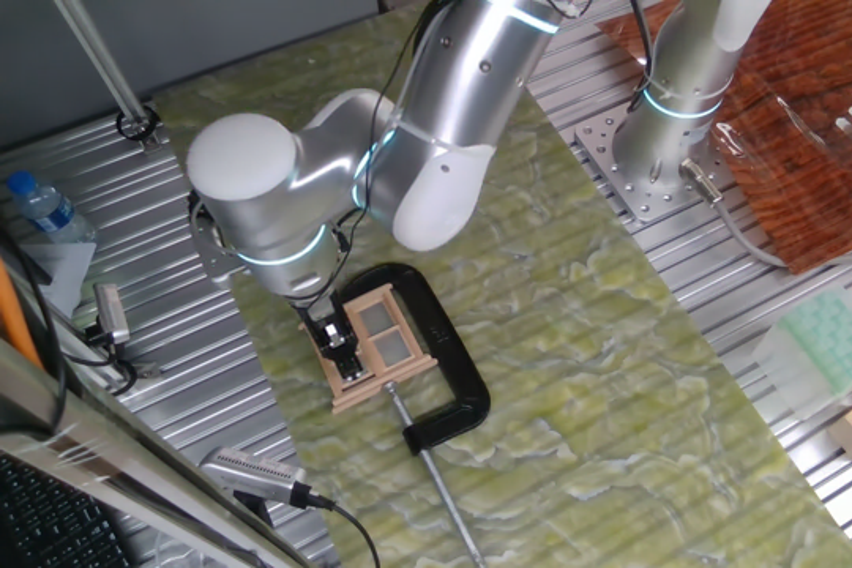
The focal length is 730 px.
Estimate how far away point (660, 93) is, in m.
1.07
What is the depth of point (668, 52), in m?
1.01
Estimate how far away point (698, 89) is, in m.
1.03
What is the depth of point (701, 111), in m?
1.08
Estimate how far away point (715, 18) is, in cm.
91.3
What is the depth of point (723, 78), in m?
1.03
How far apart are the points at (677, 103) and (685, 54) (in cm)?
8.9
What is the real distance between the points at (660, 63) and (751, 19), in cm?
14.2
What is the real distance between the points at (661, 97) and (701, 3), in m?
0.18
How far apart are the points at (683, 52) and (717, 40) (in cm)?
5.2
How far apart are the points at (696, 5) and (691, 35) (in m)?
0.05
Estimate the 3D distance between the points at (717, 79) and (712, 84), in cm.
0.9
